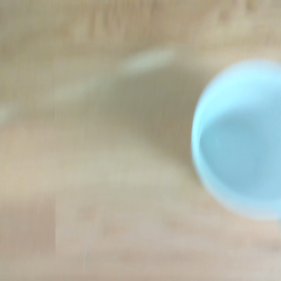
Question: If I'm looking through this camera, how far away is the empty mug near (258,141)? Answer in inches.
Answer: approx. 12 in

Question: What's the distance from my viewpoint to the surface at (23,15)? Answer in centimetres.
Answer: approx. 32 cm

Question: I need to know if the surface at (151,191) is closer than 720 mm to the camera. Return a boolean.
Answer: true

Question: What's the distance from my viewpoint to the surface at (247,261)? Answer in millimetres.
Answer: approx. 298 mm

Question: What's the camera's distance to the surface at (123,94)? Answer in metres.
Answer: approx. 0.31 m

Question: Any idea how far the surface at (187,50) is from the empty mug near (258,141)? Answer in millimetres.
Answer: approx. 102 mm

